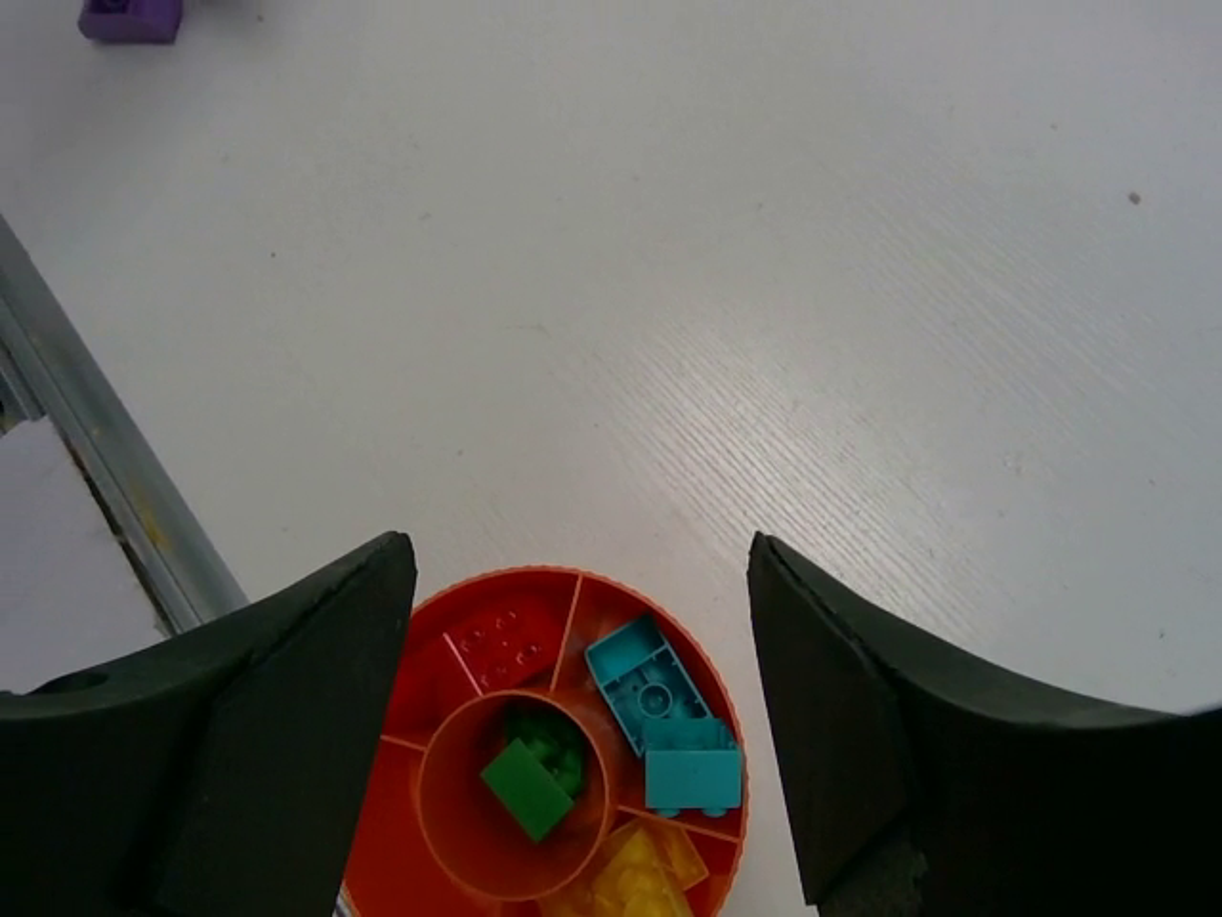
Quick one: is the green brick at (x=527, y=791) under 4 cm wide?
yes
